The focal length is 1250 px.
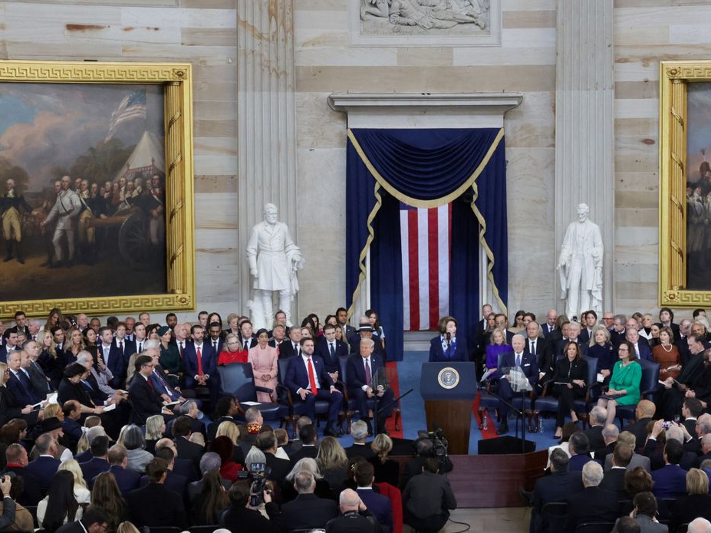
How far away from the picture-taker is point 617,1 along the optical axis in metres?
22.2

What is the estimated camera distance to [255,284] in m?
21.2

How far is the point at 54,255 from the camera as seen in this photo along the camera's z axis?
21780 mm

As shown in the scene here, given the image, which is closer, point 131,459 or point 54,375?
point 131,459

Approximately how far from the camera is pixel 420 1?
22.8 m

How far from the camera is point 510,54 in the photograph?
22608 mm

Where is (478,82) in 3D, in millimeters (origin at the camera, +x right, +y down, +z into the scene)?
(2237, -3333, 22652)

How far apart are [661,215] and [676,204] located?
1.06 ft

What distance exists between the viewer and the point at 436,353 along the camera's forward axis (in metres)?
19.1

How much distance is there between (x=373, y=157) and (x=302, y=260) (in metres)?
2.31

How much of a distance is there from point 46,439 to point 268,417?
562 cm

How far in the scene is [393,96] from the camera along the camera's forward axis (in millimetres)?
22215

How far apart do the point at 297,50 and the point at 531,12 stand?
4287mm

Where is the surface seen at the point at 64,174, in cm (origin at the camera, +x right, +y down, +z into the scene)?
(-502, -158, 2178)

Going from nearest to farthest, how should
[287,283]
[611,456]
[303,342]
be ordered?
[611,456] < [303,342] < [287,283]

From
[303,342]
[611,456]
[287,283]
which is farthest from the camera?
[287,283]

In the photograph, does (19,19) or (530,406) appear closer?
(530,406)

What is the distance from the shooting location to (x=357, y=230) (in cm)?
2252

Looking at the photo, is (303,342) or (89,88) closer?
(303,342)

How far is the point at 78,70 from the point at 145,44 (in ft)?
4.28

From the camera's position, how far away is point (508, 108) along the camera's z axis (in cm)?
2238

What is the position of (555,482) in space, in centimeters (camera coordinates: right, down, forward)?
(196, 211, 1221)

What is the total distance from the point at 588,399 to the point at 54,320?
27.9 ft
